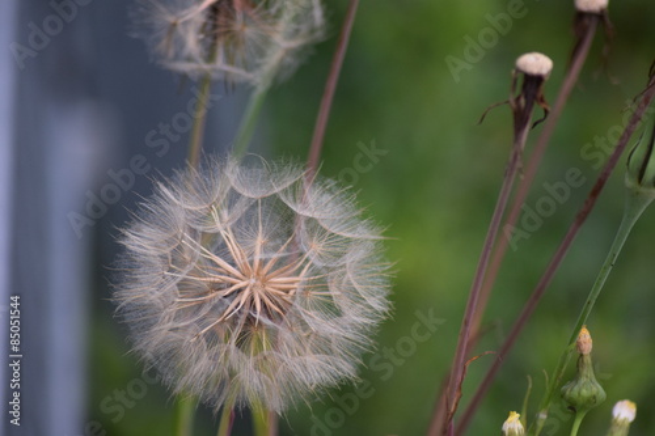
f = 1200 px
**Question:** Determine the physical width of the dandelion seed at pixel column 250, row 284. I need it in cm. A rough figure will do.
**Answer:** 5 cm.

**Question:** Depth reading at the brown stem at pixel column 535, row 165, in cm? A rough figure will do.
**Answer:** 23 cm.

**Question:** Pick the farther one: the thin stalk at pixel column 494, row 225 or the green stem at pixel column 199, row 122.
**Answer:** The green stem.

